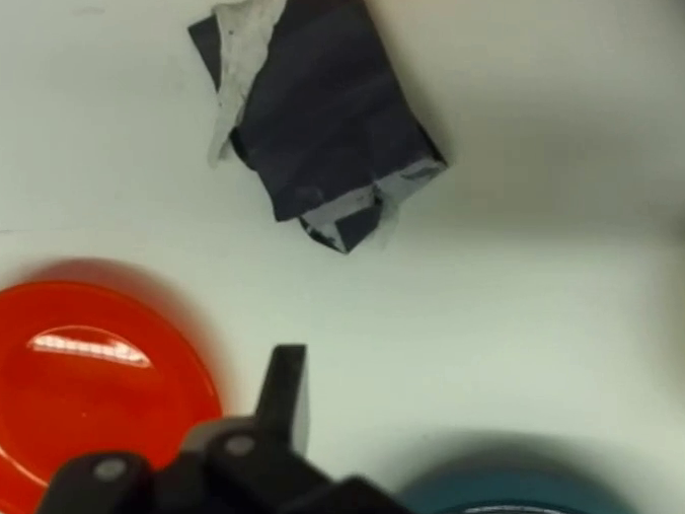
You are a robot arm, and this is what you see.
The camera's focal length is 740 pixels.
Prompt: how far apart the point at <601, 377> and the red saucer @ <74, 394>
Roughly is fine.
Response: Roughly 17 cm.

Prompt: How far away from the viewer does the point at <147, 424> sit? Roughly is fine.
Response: Roughly 25 cm.

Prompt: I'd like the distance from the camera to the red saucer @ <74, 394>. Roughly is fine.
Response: Roughly 25 cm.

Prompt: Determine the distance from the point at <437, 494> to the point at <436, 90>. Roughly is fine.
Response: Roughly 13 cm.

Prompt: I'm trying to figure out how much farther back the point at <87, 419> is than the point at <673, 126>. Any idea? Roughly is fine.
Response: Roughly 4 cm.

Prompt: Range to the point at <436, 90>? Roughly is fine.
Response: Roughly 21 cm.

